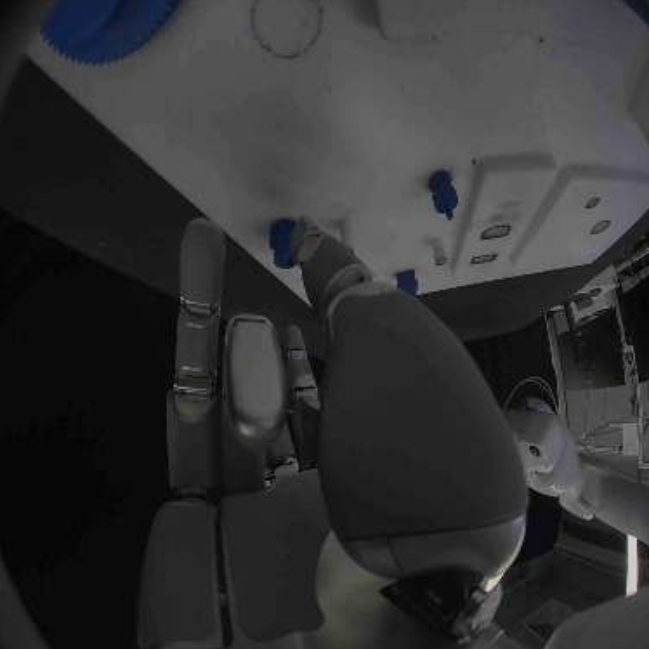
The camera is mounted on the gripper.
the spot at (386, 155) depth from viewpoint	10.1 cm
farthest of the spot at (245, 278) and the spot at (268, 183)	the spot at (245, 278)
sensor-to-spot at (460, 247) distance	16.1 cm
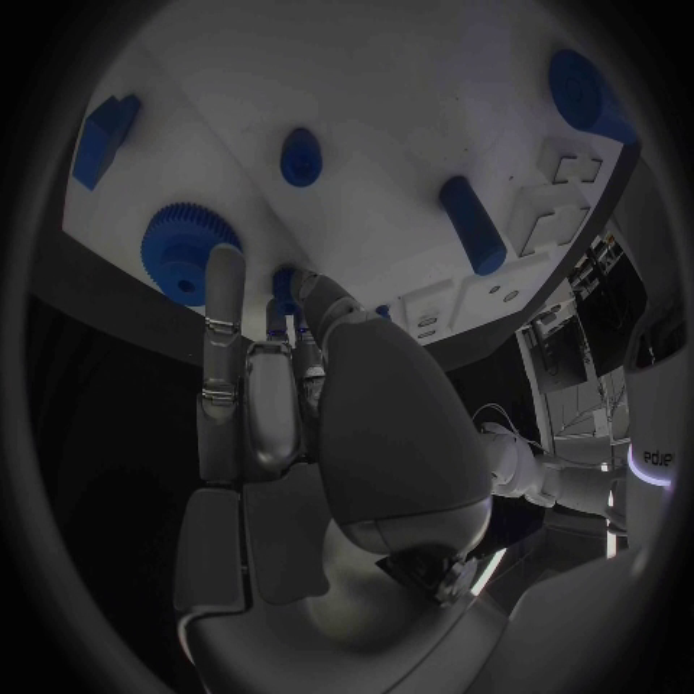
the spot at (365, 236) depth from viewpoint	9.6 cm
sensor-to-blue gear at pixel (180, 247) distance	7.0 cm
